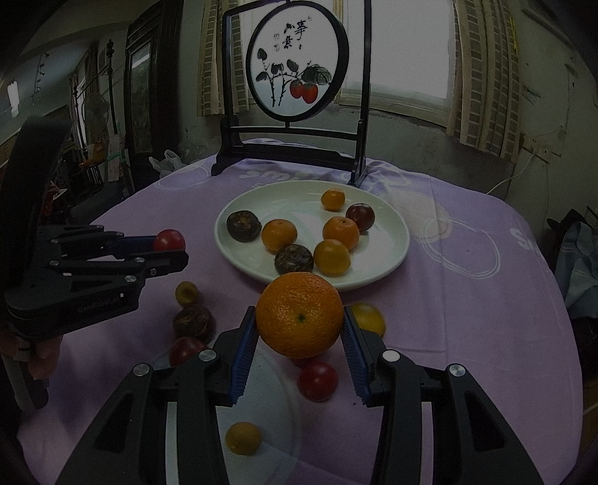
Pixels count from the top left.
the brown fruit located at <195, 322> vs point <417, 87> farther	Point <417, 87>
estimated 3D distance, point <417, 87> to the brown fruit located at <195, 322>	116 centimeters
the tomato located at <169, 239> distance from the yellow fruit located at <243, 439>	16 centimeters
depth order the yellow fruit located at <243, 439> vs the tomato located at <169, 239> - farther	The tomato
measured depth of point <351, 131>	96 centimeters
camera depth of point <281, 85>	41 centimeters
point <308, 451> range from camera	12 centimeters
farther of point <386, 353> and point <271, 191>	Point <271, 191>
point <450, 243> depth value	30 centimeters
